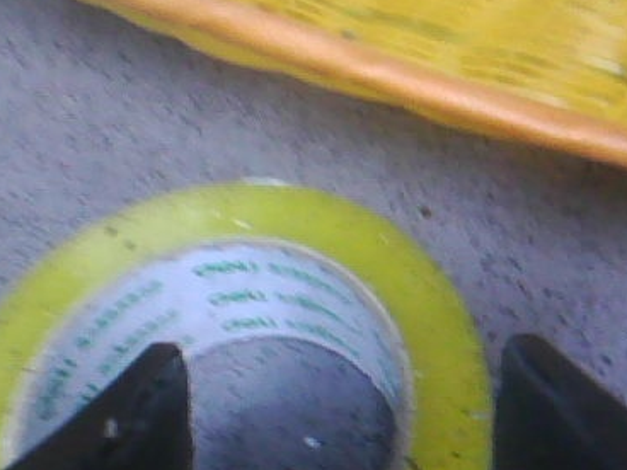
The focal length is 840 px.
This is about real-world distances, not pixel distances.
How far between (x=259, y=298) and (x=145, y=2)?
8.1 centimetres

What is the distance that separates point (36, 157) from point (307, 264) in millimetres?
126

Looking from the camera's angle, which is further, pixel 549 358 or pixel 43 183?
pixel 43 183

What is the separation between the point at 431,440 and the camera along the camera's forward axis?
155 mm

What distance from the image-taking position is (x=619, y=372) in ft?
0.688

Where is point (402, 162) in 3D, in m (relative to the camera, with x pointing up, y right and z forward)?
(0.022, 0.027, 0.251)

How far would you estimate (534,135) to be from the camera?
177mm

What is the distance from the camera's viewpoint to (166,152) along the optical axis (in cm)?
26.5

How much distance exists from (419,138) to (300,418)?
93mm

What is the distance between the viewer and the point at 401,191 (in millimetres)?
246

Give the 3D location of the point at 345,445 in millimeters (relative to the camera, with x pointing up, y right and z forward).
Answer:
(-52, 8, 209)

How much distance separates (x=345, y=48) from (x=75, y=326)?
86 millimetres

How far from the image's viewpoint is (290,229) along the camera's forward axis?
18.7cm

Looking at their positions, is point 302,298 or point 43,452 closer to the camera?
point 43,452

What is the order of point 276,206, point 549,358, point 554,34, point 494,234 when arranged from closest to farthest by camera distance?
point 549,358
point 276,206
point 494,234
point 554,34

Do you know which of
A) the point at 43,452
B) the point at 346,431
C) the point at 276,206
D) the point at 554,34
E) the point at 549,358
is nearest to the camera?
the point at 43,452

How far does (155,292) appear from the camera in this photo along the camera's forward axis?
0.644 ft

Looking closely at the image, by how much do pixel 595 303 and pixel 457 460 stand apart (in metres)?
0.086

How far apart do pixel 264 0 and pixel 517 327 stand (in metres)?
0.141

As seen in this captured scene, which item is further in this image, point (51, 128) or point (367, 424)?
point (51, 128)

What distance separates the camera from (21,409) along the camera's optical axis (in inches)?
6.74

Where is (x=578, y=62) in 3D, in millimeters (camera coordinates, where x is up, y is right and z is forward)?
(54, 82, 257)

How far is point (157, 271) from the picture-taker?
0.191 m
